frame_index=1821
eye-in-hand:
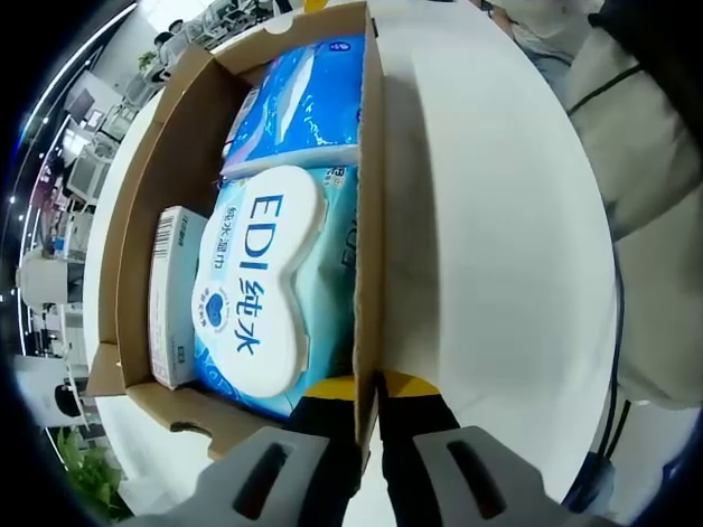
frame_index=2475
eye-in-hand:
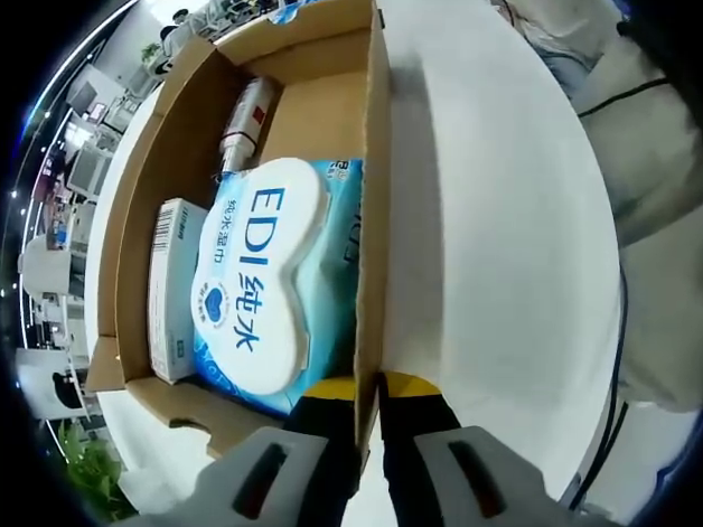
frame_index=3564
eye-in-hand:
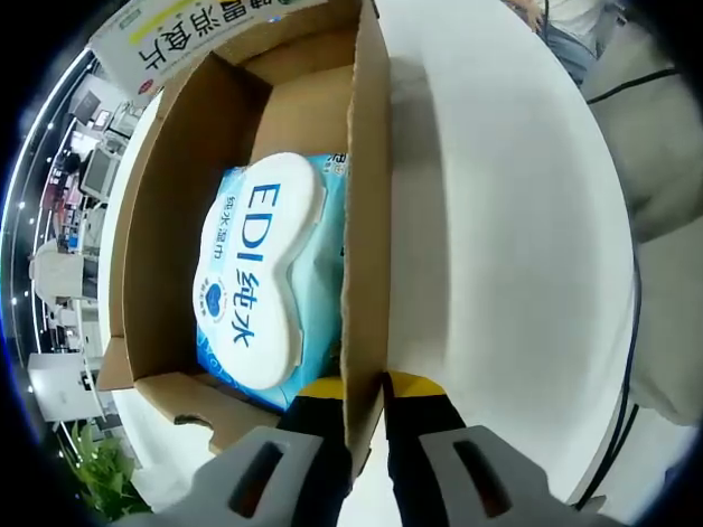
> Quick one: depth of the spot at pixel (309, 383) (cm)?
9.1 centimetres
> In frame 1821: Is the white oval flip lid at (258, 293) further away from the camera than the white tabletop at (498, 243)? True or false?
false
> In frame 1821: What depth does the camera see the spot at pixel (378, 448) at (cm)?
12.4 centimetres
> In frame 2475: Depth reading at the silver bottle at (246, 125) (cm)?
16.4 centimetres
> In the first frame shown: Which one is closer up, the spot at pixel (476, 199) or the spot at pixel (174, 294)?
the spot at pixel (174, 294)
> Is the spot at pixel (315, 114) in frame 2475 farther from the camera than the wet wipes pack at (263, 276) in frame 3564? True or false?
true
